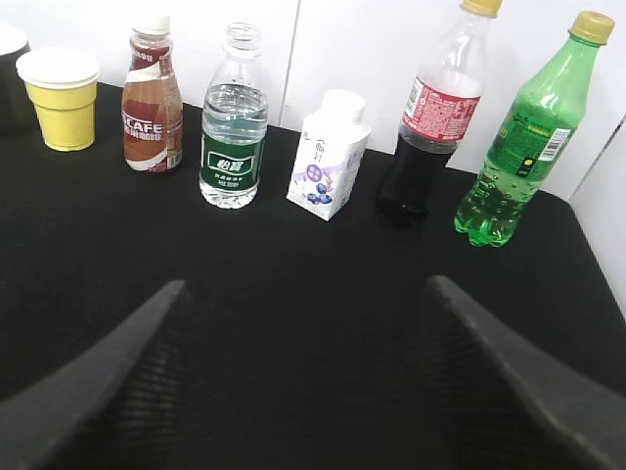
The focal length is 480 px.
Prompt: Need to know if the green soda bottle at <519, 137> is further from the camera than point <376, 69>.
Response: No.

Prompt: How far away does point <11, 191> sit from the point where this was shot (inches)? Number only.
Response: 16.9

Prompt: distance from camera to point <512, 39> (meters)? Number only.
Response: 0.541

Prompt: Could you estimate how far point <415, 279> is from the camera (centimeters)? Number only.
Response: 45.0

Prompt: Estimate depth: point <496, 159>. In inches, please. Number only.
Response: 18.3

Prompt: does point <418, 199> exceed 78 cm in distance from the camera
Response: No.

